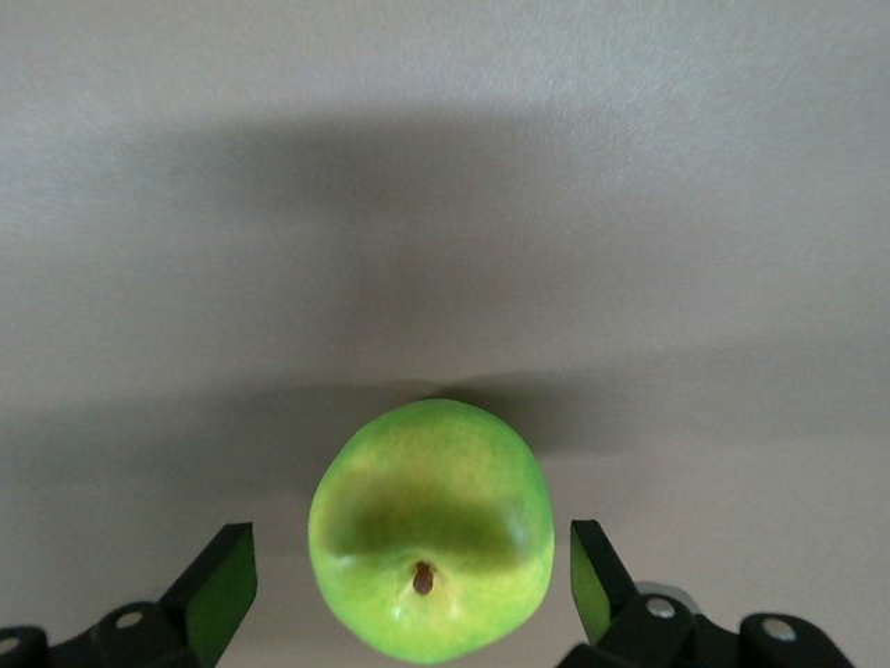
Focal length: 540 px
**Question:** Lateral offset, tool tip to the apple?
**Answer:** Right by 0.6 centimetres.

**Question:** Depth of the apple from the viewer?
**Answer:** ~15.5 centimetres.

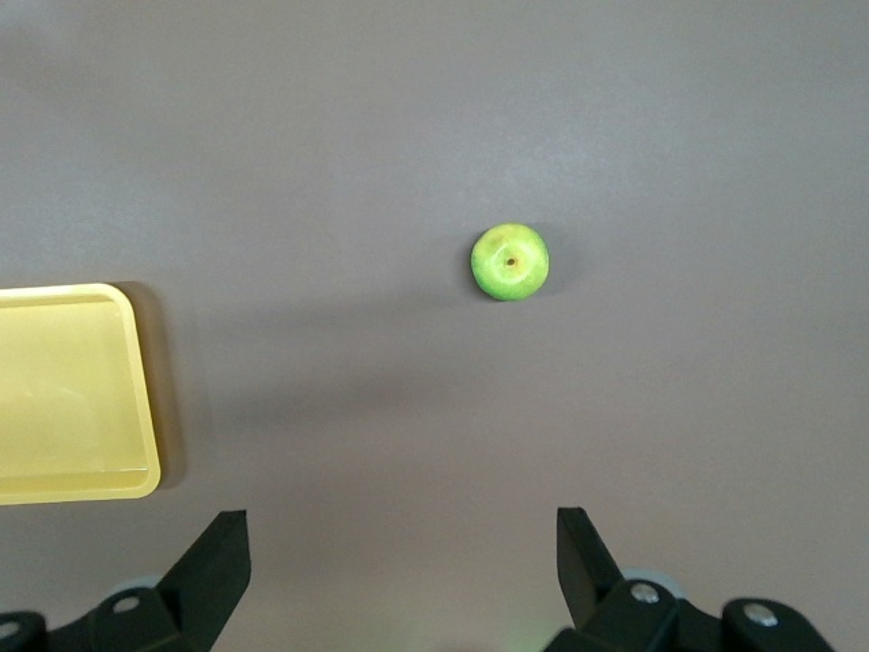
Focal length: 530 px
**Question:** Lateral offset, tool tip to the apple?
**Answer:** Right by 8.6 centimetres.

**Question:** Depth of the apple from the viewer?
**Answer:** ~53.3 centimetres.

